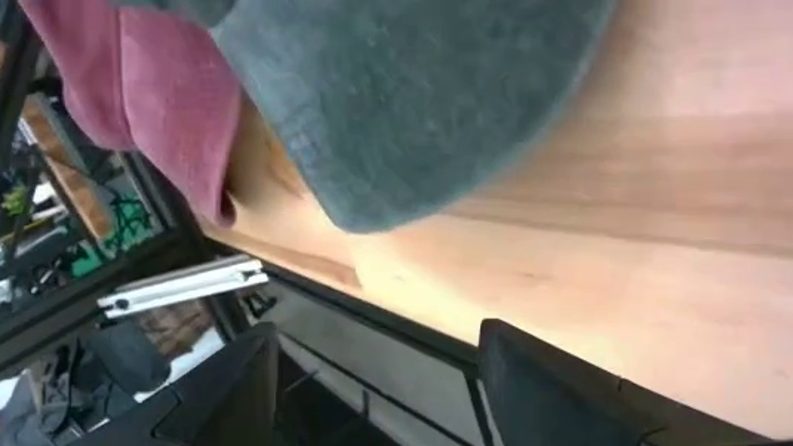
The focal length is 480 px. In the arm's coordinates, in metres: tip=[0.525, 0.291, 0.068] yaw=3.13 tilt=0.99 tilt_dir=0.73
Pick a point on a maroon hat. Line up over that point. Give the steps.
Maroon hat: pixel (151, 83)
Spot straight below the gripper: (547, 208)
Gap right in the image ≈ -0.183 m
Gap up in the image ≈ -0.038 m, ignoring height (the point only appears above the landing spot because of the viewpoint)
Image right, in the arm's axes = (cos(yaw), sin(yaw)) = (cos(3.13), sin(3.13)) = (-1.000, 0.012)
Image up, in the arm's axes = (-sin(yaw), cos(yaw)) = (-0.012, -1.000)
Move = gap right × image right + gap up × image up = -0.183 × (-1.000, 0.012) + (-0.038) × (-0.012, -1.000) = (0.183, 0.036) m
Goal = tip + move = (0.525, 0.291) + (0.183, 0.036) = (0.708, 0.327) m
Distance to move = √(0.183² + 0.036²) = 0.187 m
Lined up before moving (within 0.02 m)? 0.187 ≥ 0.02, so no
